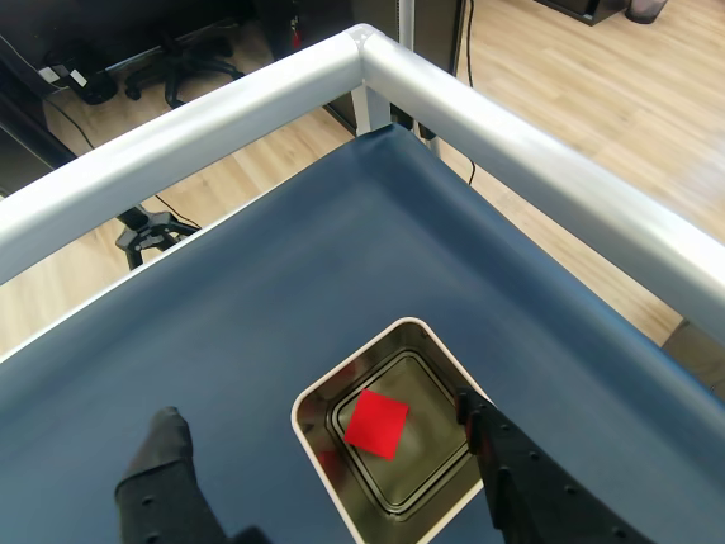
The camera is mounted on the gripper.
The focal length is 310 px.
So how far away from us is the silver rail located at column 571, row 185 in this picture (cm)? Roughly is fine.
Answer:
17 cm
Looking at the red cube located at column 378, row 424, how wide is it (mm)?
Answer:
31 mm
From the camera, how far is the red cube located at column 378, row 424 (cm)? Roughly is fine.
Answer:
19 cm
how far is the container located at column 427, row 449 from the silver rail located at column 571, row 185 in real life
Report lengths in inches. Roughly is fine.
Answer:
7 in
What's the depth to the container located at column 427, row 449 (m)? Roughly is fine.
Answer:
0.19 m
